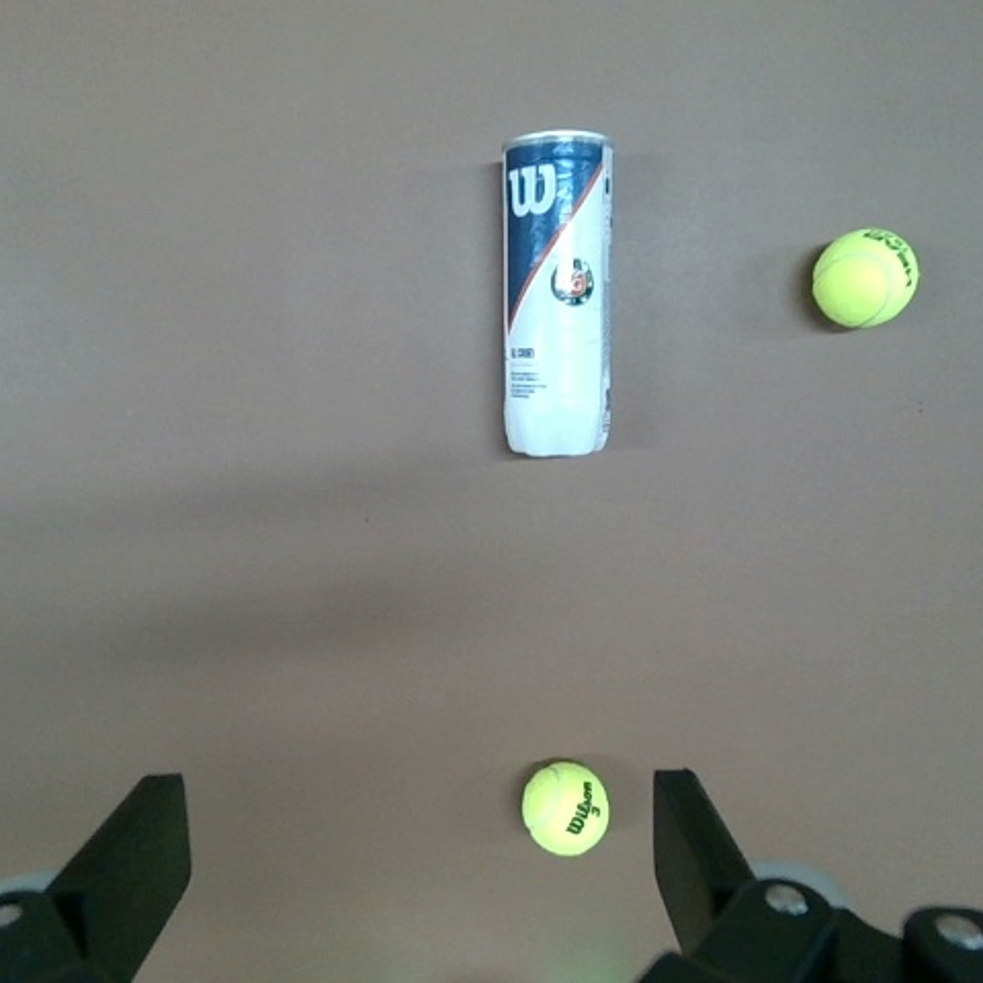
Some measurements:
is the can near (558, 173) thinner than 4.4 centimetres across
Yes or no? no
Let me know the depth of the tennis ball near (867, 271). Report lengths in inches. about 21 inches
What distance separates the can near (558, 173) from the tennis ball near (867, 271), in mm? about 219 millimetres
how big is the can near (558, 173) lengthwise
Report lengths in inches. about 8 inches
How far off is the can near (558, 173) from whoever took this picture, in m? about 0.51 metres
